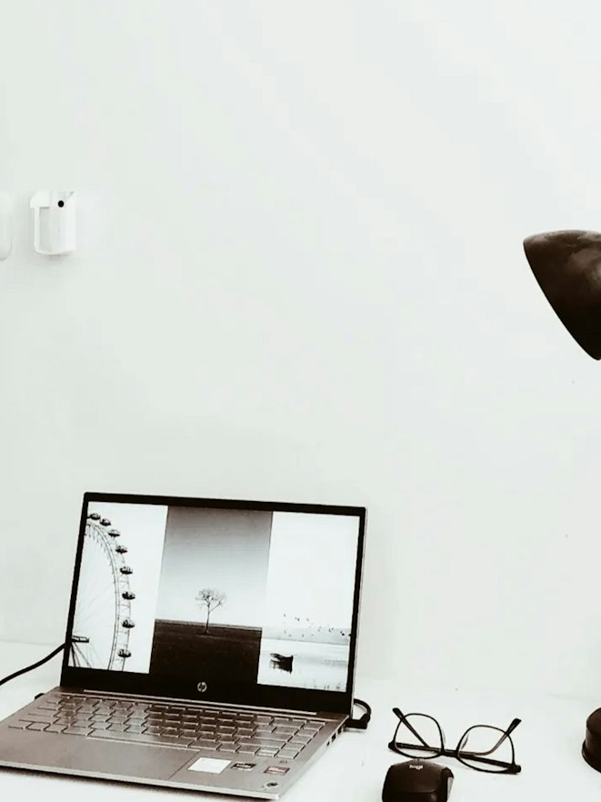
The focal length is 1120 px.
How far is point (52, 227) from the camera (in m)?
1.33
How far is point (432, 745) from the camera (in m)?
1.06
